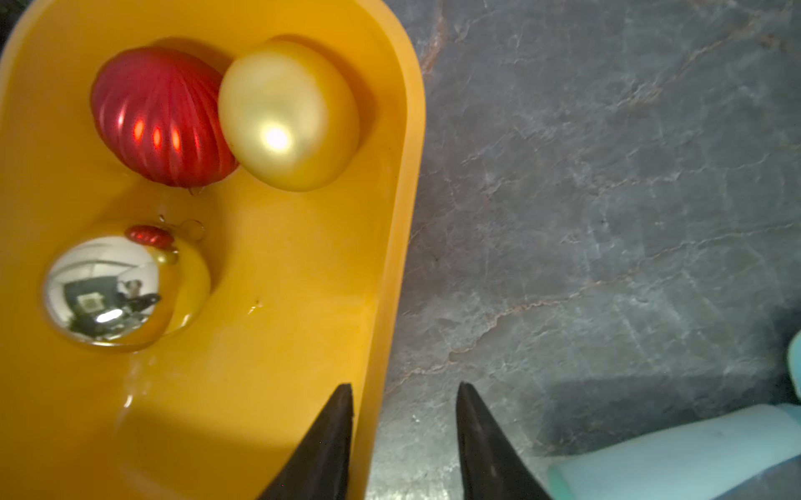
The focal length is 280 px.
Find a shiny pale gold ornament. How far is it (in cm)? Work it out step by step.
Position in the image: (288, 103)
Opposite edges: (231, 149), (348, 85)
Size in pixels = √((348 - 231)² + (149 - 85)²) = 133 px
True size ≈ 5.1 cm
Depth = focal length · true size / size in pixels = 280 · 5.1 / 133 = 10.7 cm
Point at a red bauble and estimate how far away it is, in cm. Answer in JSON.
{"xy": [157, 89], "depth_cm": 10.8}
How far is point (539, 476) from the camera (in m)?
0.136
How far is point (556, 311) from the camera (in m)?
0.139
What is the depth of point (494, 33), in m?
0.149
